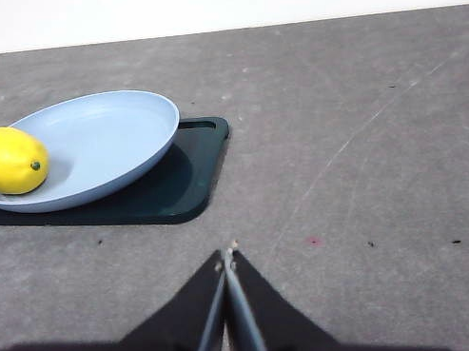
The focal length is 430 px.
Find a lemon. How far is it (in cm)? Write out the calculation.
Pixel: (6, 158)
Edges: (7, 127), (7, 193)
Size in pixels = 193 − 127 = 66 px
Physical size ≈ 5.7 cm
Depth = focal length × physical size ÷ size in pixels = 430 × 5.7 ÷ 66 = 37.1 cm
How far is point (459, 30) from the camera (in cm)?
58.6
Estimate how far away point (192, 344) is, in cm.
7.8
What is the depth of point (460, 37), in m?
0.564
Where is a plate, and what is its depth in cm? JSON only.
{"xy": [103, 139], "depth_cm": 44.3}
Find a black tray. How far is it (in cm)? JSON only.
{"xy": [171, 194], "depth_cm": 35.7}
